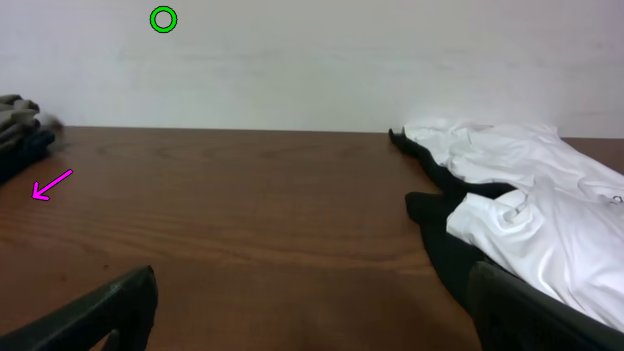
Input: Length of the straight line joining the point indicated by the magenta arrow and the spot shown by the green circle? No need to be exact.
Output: ~35cm
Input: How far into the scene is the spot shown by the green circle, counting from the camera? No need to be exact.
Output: ~54cm
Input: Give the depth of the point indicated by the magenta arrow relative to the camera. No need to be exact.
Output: ~44cm
